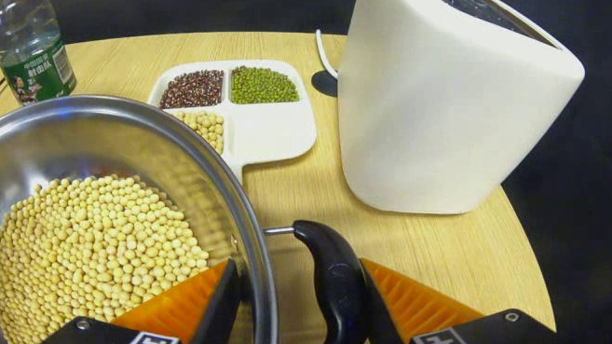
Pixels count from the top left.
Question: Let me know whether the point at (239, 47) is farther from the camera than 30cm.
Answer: yes

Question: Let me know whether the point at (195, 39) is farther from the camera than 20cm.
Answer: yes

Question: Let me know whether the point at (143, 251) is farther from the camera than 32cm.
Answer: no

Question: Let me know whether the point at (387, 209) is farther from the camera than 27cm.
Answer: no

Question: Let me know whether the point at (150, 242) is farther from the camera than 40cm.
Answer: no

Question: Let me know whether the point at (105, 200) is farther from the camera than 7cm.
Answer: yes

